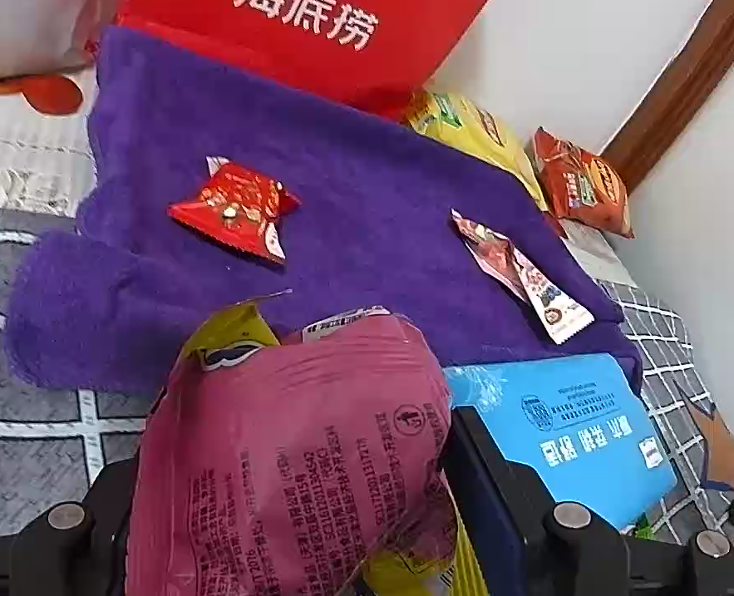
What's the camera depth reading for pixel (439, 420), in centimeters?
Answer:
8.8
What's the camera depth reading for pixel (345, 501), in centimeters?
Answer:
7.8
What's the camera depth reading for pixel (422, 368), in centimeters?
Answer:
9.3
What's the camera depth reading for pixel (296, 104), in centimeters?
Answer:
31.9
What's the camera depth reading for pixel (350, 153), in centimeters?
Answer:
35.0
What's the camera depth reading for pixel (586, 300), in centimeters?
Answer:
35.4
